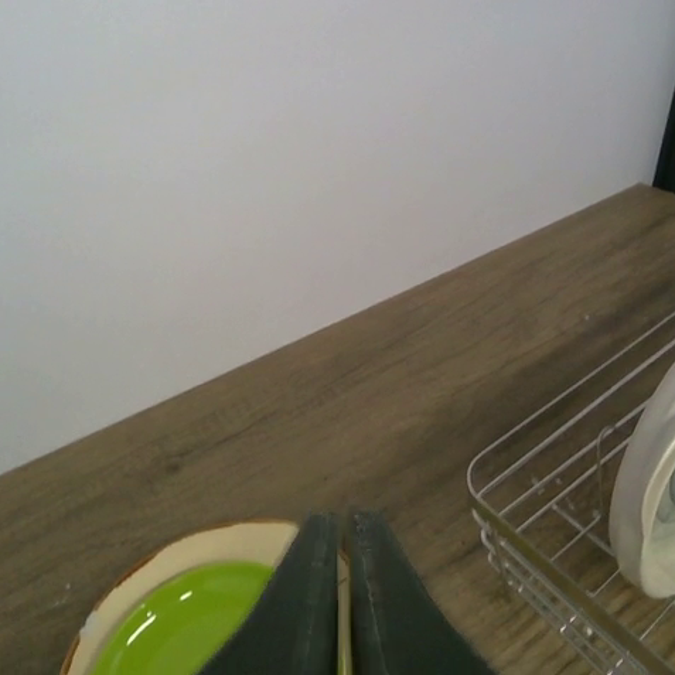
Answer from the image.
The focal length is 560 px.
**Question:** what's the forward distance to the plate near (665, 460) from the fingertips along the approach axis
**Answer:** 5 inches.

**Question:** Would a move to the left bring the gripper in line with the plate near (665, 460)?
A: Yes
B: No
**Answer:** B

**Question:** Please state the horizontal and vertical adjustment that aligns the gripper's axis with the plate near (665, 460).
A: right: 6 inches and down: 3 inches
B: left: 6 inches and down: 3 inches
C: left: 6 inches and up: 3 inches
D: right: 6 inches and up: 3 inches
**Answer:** A

